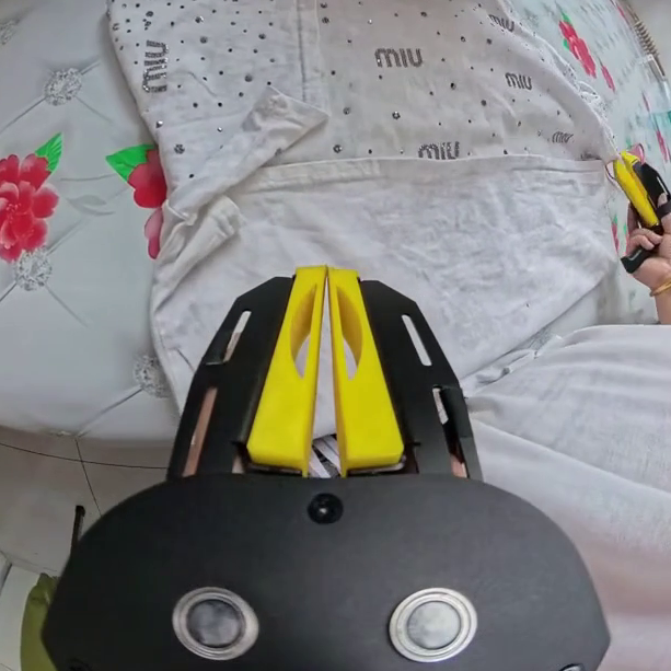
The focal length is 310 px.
Prompt: Determine the distance from pixel (126,189) to pixel (152,247).
(A) 4.5 cm (B) 20.6 cm (C) 9.6 cm
Response: A

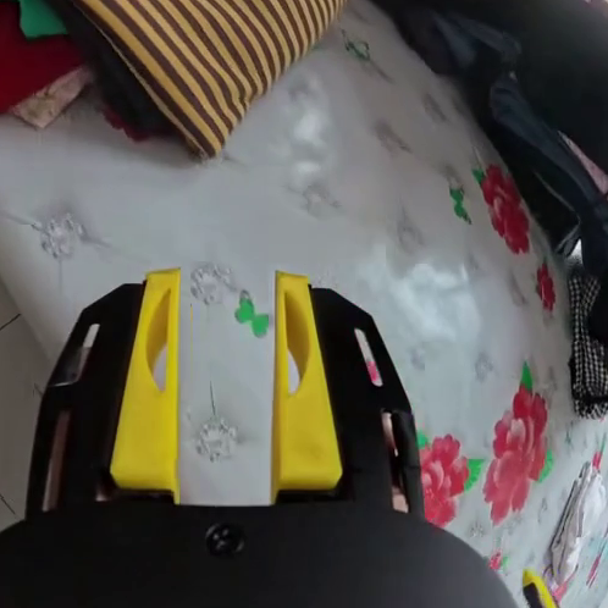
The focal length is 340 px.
Prompt: Determine the distance from pixel (231,276) to pixel (236,55).
(A) 17.8 cm (B) 25.3 cm
Response: A

